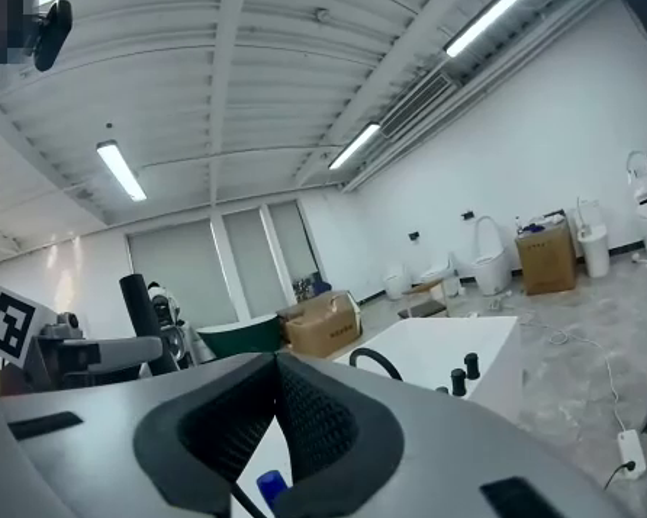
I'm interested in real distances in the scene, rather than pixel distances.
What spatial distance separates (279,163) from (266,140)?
81.1 cm

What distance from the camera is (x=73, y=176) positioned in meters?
1.45

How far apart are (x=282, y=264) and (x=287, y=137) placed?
2.37m

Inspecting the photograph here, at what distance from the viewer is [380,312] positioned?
395.1cm

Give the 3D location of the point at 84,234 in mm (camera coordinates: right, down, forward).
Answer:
(-4275, -395, 2529)

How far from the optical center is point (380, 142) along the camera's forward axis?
3932mm

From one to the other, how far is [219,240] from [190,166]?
5.256ft

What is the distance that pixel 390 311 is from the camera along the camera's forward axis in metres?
3.83

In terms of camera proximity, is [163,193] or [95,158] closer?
[95,158]

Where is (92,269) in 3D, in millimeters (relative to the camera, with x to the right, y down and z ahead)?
(-4019, 259, 2562)

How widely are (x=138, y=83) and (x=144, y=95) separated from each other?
0.14 m

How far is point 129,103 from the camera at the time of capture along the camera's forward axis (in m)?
1.19

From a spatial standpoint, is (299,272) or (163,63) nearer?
(163,63)

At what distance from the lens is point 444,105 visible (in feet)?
8.78

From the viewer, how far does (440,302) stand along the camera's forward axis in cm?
211.2

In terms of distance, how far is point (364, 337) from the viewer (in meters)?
3.04

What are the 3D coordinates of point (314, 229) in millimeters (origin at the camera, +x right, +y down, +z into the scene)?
(-193, -622, 4725)

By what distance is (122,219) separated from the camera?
9.098 ft

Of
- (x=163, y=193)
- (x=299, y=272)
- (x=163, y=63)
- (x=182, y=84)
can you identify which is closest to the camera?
(x=163, y=63)

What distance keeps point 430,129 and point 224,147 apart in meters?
3.35

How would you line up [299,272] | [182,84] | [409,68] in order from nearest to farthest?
[182,84], [409,68], [299,272]

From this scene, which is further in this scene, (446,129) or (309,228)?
(309,228)

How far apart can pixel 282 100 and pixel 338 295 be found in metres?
2.53
